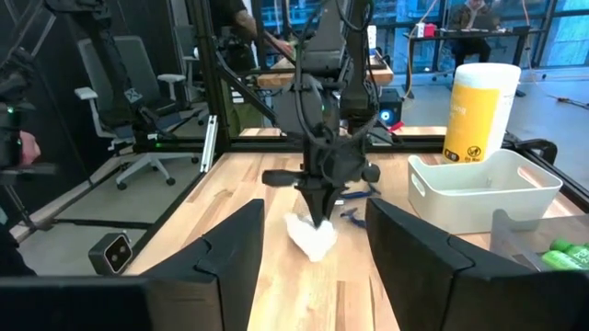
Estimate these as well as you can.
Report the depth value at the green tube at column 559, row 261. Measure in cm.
37 centimetres.
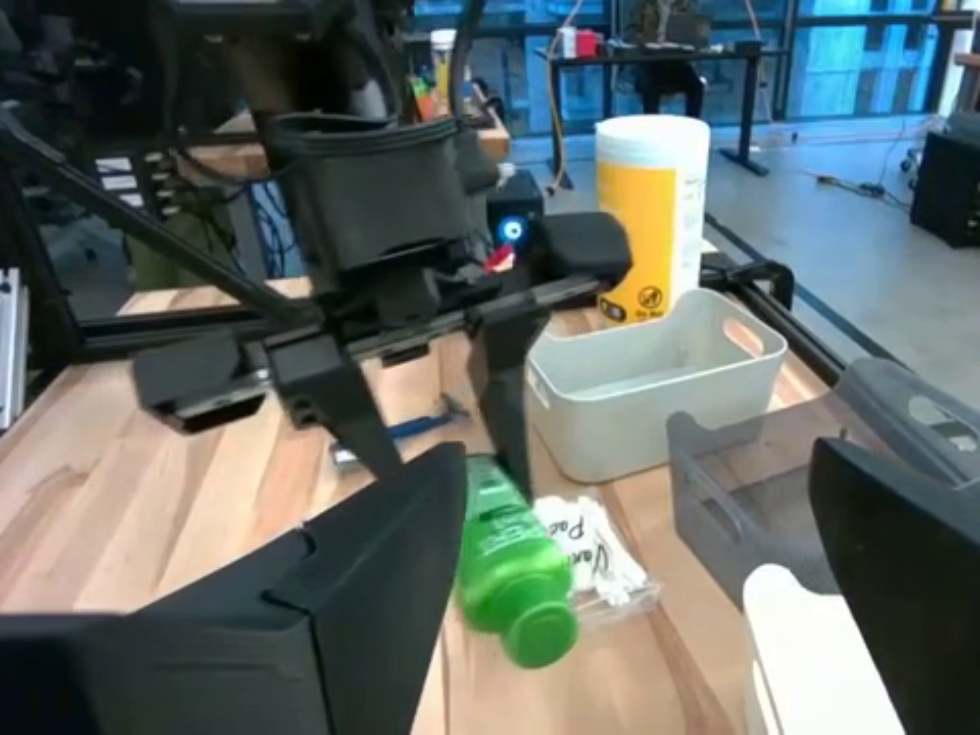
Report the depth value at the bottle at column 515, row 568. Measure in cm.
20 centimetres.
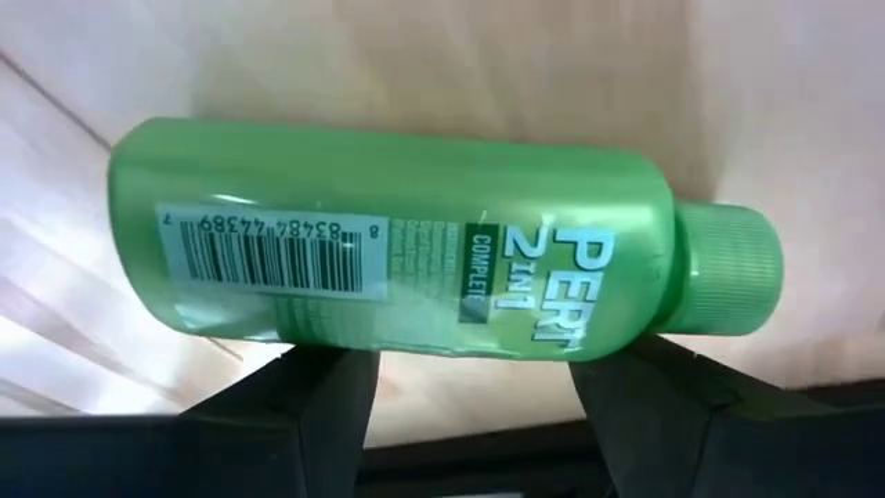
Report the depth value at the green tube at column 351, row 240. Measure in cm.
6 centimetres.
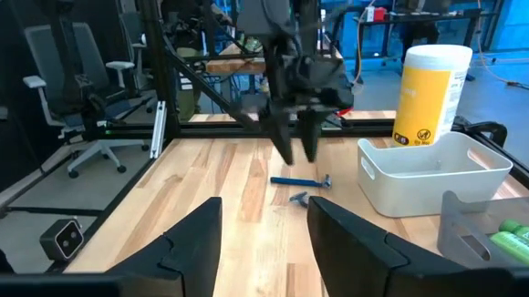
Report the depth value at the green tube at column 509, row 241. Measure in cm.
37 centimetres.
